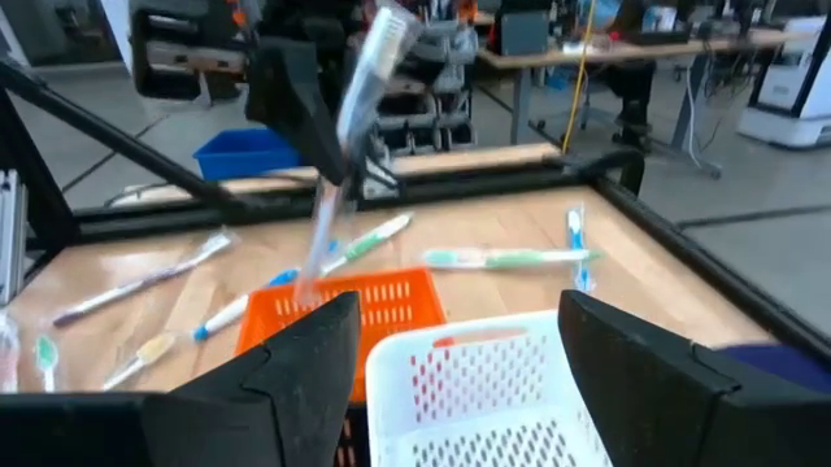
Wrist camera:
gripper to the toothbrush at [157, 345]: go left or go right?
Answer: left
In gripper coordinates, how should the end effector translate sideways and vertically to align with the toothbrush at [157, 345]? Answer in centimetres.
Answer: left by 24.4 cm, down by 16.8 cm
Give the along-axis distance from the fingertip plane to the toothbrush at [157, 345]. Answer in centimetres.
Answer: 21.7 cm
